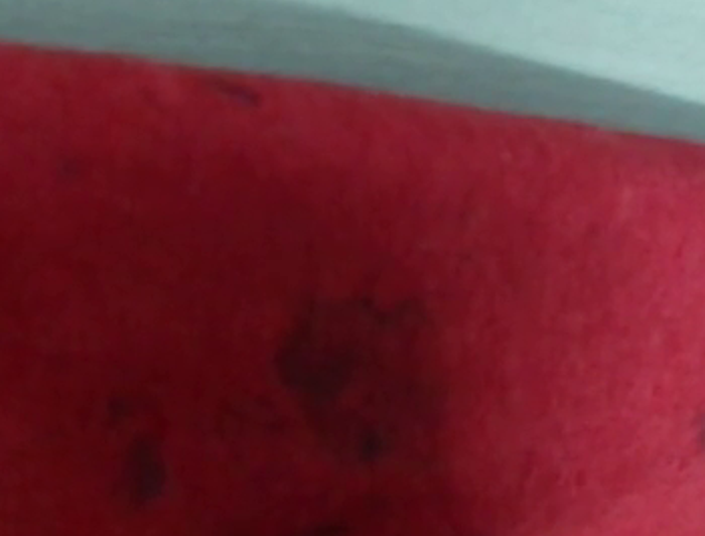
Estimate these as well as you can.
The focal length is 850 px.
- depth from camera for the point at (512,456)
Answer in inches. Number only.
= 4.0
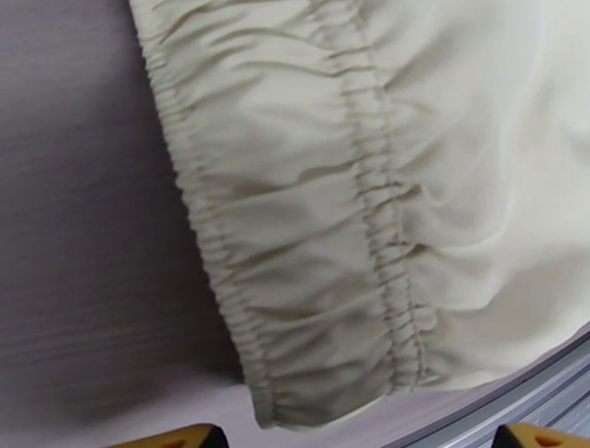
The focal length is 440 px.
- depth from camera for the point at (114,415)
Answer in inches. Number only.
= 4.0
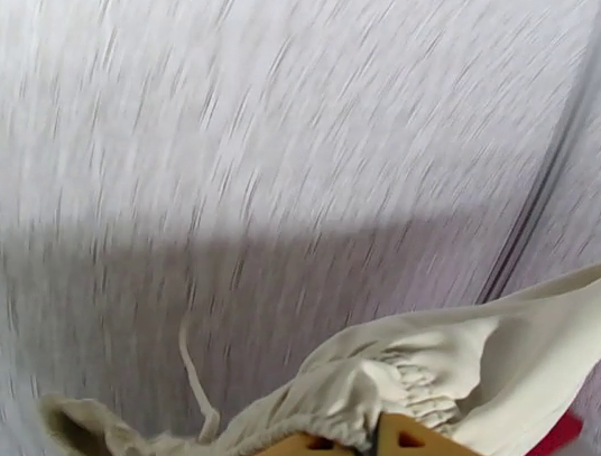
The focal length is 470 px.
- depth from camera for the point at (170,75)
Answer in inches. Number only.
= 13.2
